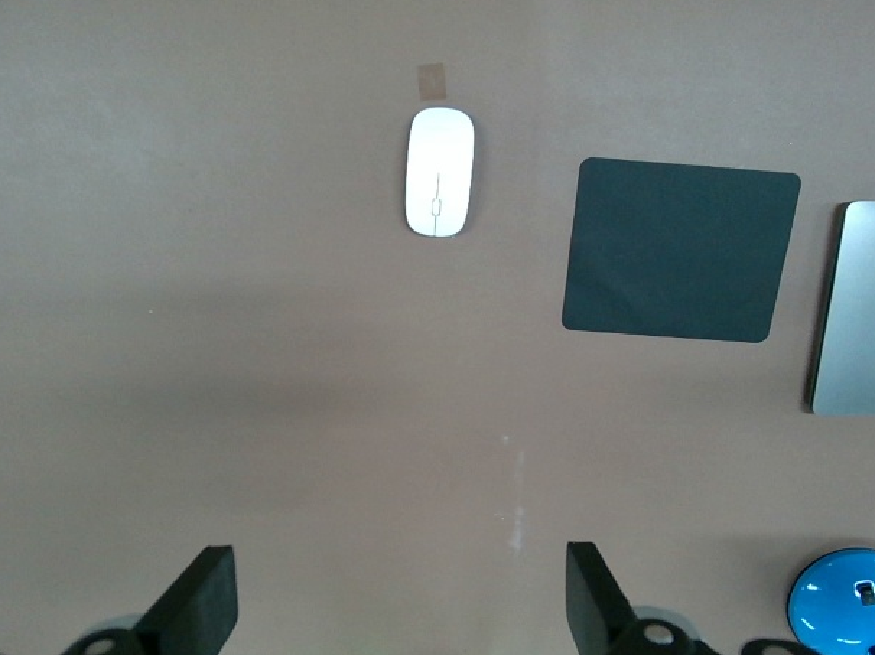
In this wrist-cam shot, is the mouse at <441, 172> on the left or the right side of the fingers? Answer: Pretty sure it's right.
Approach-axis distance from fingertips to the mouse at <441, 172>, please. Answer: 0.361 meters forward.
